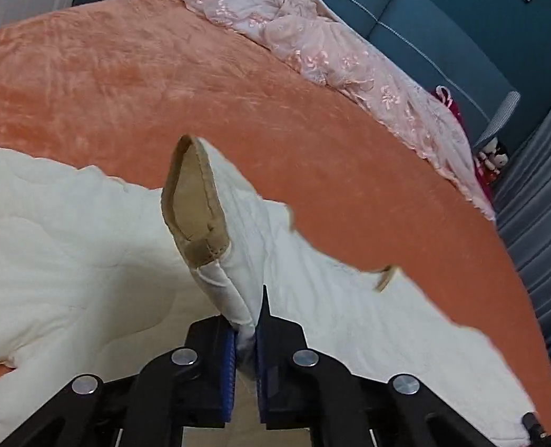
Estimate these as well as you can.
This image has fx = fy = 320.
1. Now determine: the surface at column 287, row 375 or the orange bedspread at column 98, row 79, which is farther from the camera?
the orange bedspread at column 98, row 79
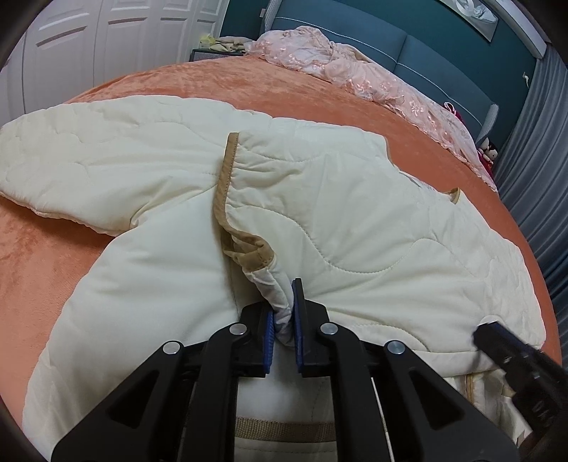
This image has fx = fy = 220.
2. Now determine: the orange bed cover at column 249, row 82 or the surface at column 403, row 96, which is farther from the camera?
the surface at column 403, row 96
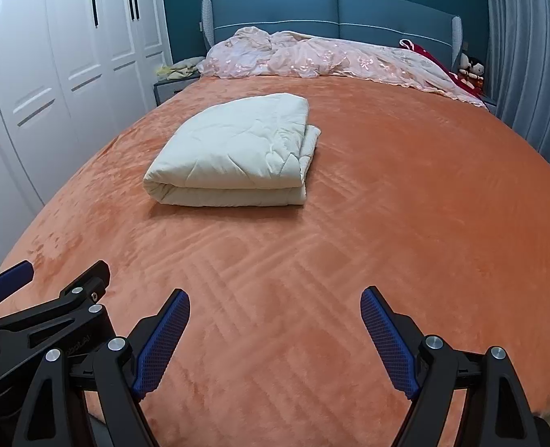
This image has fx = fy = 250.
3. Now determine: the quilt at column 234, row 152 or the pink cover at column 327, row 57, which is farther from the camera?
the pink cover
